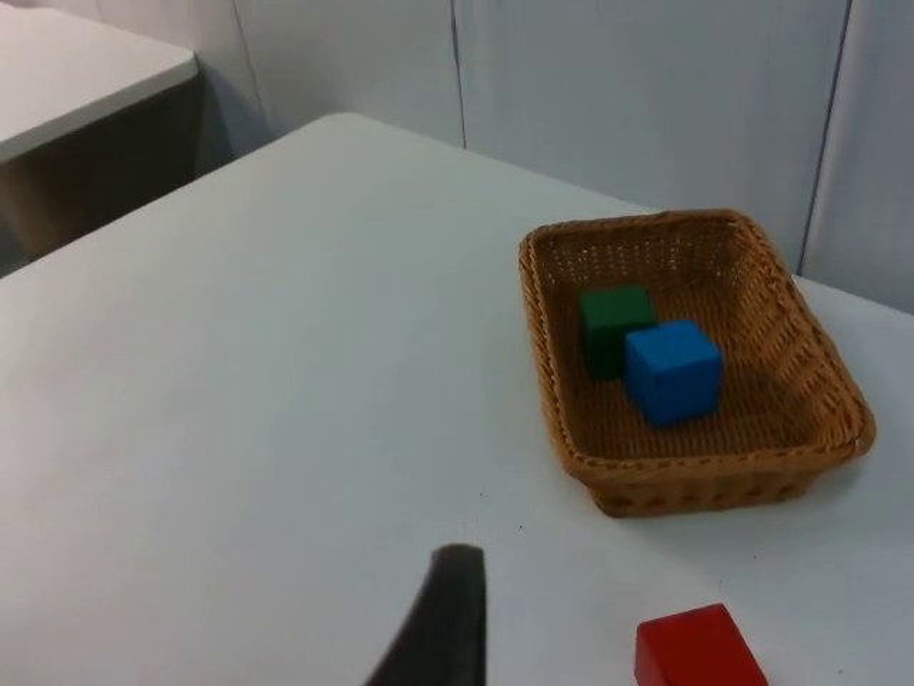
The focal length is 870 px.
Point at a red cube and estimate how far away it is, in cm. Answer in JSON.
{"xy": [697, 649], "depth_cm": 44.4}
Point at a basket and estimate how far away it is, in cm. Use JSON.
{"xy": [671, 478], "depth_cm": 51.6}
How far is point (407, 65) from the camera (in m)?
0.986
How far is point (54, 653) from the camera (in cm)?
53.5
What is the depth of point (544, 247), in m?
0.727
